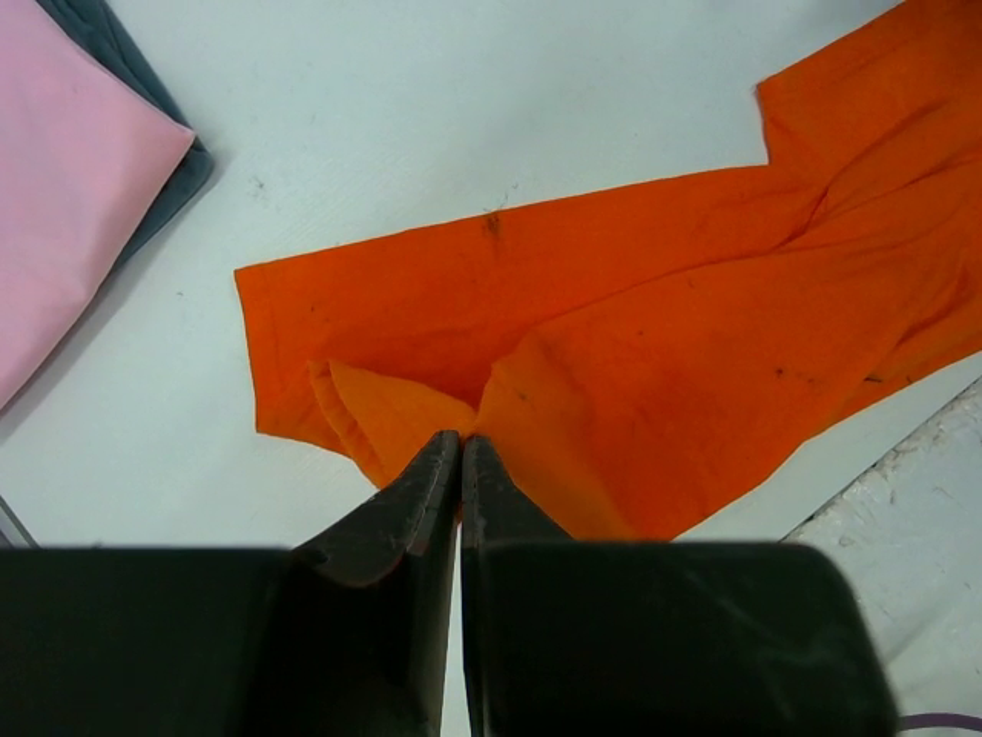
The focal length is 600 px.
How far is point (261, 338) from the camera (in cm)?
41.7
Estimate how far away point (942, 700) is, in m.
0.38
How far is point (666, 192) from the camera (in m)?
0.40
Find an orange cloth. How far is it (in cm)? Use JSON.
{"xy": [646, 341], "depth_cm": 39.2}
